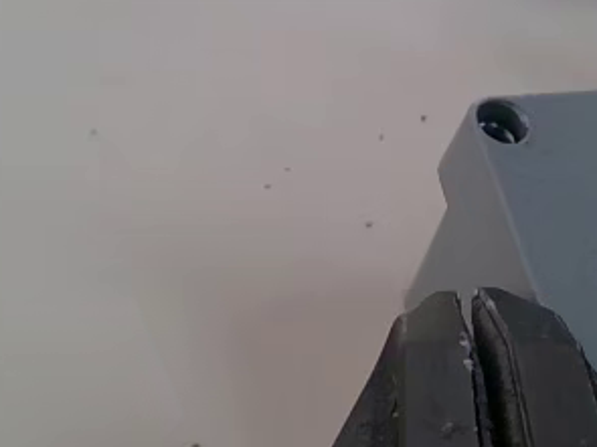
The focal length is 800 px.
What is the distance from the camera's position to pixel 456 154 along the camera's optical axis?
11.3 centimetres

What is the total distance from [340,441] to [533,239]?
0.04 meters

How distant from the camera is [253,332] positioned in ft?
0.48

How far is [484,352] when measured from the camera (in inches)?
3.30

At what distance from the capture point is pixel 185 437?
0.445 ft

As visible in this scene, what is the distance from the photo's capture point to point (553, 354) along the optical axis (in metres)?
0.08

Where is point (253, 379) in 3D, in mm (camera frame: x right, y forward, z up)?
(-8, 142, -28)

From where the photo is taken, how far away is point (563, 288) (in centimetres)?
9.7

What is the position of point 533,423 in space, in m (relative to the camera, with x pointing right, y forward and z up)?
(0.020, 0.066, -0.017)

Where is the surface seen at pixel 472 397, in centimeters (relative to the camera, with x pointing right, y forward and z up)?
(1.6, 7.0, -1.6)

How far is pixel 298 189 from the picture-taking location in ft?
0.54

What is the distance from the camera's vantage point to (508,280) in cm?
10.2

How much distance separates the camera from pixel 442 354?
0.252ft

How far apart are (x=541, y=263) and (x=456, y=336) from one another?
0.076 feet
